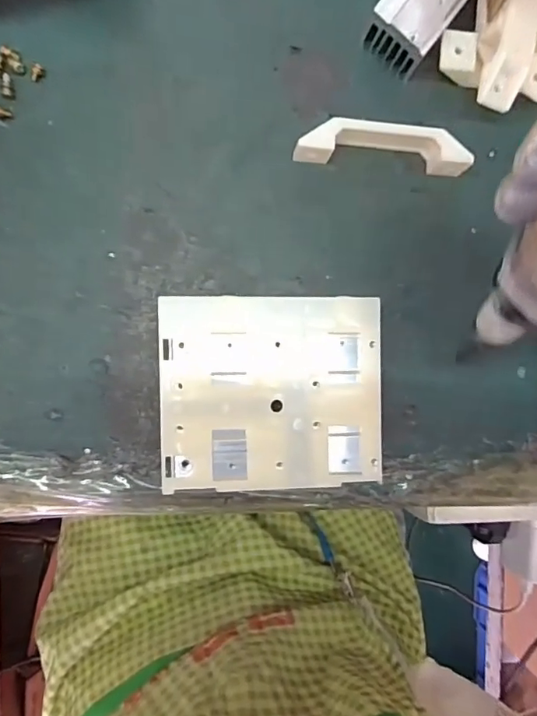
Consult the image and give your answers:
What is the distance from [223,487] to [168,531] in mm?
197

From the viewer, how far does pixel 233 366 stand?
0.290m

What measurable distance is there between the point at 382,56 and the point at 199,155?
0.436 ft

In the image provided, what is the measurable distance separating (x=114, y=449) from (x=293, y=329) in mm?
131

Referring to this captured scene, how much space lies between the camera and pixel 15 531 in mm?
912

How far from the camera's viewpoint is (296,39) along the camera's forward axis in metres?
0.330

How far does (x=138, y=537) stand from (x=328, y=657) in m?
0.191

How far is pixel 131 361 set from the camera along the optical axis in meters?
0.309

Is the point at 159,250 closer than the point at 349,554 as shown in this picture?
Yes

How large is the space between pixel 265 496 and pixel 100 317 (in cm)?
15.0

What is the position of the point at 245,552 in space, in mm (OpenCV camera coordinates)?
(-19, 162, 408)

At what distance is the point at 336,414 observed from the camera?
11.72 inches

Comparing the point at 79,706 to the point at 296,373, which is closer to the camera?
the point at 296,373

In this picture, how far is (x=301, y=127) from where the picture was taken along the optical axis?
0.328m

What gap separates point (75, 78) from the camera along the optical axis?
317mm

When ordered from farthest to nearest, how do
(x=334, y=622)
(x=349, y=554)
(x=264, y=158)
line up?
1. (x=349, y=554)
2. (x=334, y=622)
3. (x=264, y=158)

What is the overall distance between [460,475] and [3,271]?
31.7 centimetres

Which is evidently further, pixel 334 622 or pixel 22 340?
pixel 334 622

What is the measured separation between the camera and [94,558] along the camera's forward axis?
0.433 metres

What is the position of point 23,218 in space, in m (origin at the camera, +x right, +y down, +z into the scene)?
(-0.147, -0.083, 0.311)

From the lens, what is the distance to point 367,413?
0.298m

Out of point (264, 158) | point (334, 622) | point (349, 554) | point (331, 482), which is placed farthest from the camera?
point (349, 554)

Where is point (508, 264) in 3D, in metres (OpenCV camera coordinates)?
(0.093, -0.036, 0.199)
